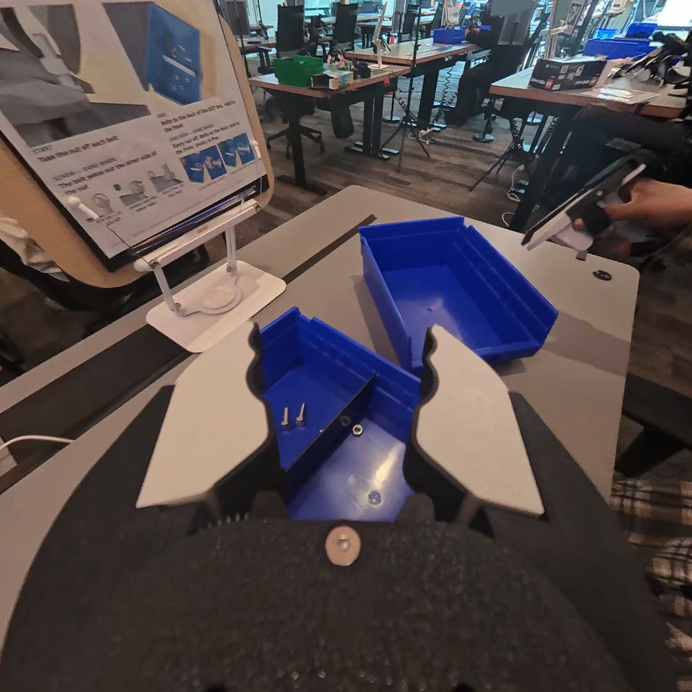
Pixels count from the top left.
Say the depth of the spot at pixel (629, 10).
It's 346.6 cm away.
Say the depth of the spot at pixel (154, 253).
I'd estimate 37.7 cm.
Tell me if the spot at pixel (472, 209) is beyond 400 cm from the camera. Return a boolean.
False
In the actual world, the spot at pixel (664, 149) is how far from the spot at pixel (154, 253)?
Estimated: 63.3 cm.
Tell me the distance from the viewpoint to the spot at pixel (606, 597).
That's 4.7 cm.
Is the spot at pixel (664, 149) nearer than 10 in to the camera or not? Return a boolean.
False
